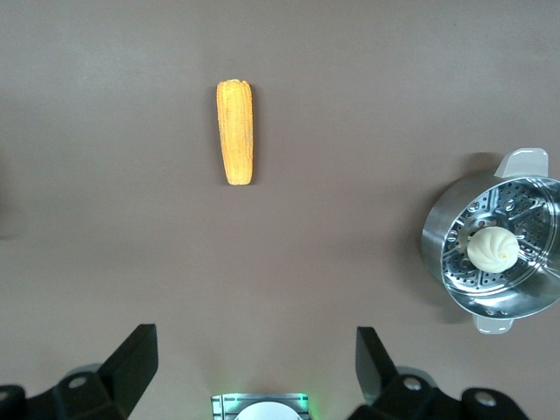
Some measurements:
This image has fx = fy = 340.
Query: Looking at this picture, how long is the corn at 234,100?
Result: approximately 15.1 cm
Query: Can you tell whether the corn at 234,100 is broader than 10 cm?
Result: no
